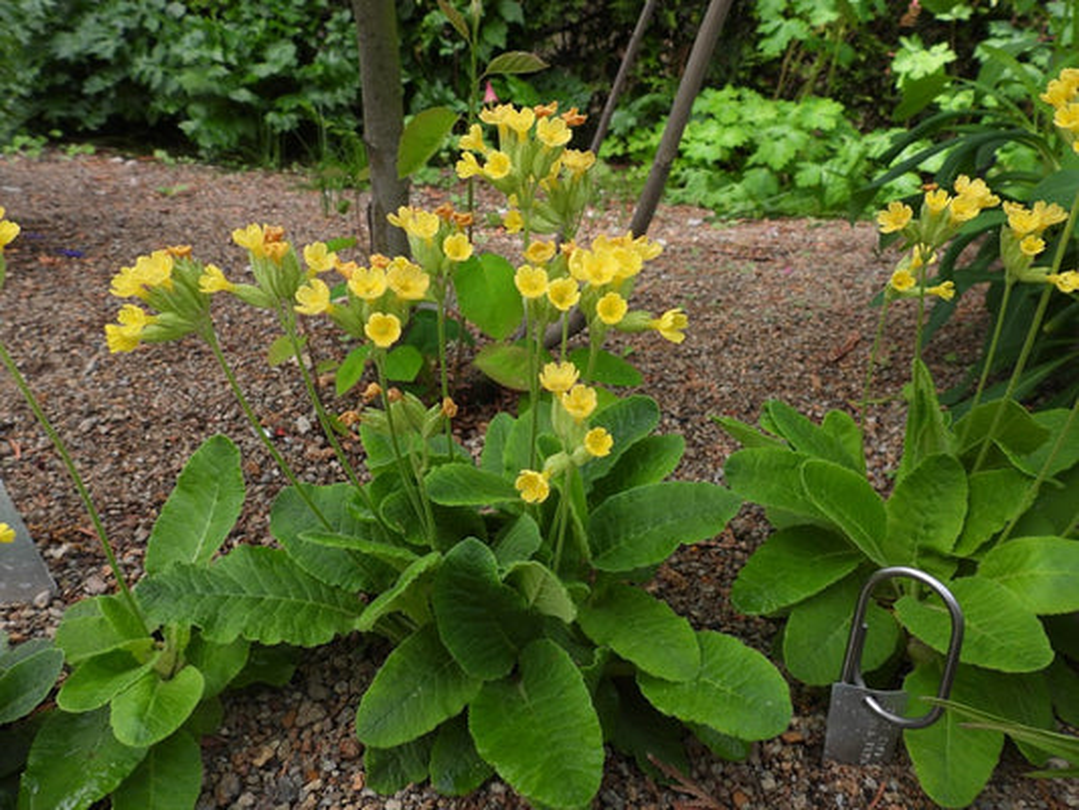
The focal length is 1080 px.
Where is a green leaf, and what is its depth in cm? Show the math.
Pixel: (252, 600)
Endpoints: (140, 588), (359, 610)
Span in pixels = sqrt((359 - 140)^2 + (610 - 588)^2) = 220 px
True span ≈ 9.5 cm
Depth = focal length * true span / span in pixels = 1080 * 9.5 / 220 = 46.6 cm
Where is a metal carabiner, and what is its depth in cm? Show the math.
Pixel: (861, 634)
Endpoints: (901, 727), (903, 568)
Span in pixels = sqrt((903 - 901)^2 + (727 - 568)^2) = 159 px
True span ≈ 6.7 cm
Depth = focal length * true span / span in pixels = 1080 * 6.7 / 159 = 45.5 cm
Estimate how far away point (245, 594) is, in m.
0.469
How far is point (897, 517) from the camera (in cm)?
50.8
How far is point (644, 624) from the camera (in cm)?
46.7
